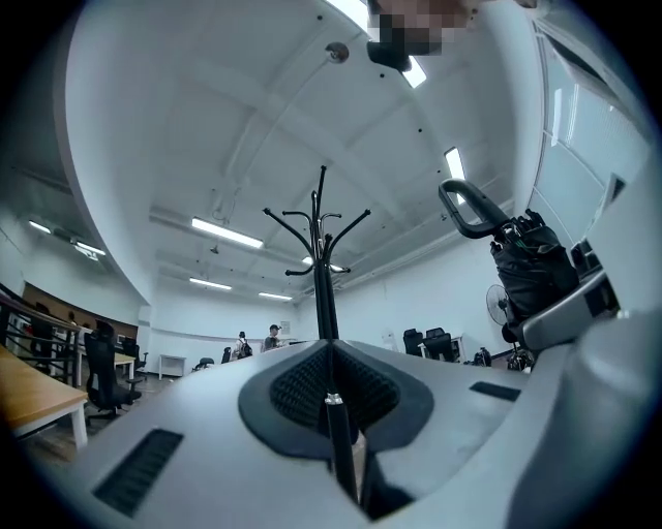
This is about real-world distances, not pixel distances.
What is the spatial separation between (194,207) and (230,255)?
1.217 m

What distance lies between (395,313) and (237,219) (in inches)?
145.40

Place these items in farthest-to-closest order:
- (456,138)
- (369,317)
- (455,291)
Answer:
1. (369,317)
2. (455,291)
3. (456,138)

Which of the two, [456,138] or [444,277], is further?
[444,277]

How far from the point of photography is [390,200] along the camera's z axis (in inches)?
90.31

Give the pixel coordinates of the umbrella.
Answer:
[528, 274]

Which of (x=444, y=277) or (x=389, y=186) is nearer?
(x=389, y=186)

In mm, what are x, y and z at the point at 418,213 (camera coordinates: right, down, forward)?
(1546, -893, 2524)

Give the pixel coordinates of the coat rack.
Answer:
(323,274)

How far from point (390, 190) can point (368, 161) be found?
0.592 metres

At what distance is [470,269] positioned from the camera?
2570mm

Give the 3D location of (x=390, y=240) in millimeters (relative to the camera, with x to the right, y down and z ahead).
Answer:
(1206, -473, 3097)

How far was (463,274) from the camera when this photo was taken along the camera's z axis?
103.62 inches

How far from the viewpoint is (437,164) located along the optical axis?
70.13 inches

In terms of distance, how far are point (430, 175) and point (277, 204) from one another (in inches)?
92.14

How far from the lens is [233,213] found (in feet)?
7.061

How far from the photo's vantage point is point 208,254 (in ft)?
9.033

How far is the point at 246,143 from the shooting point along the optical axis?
140.0cm

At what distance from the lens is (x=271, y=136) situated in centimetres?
141.6
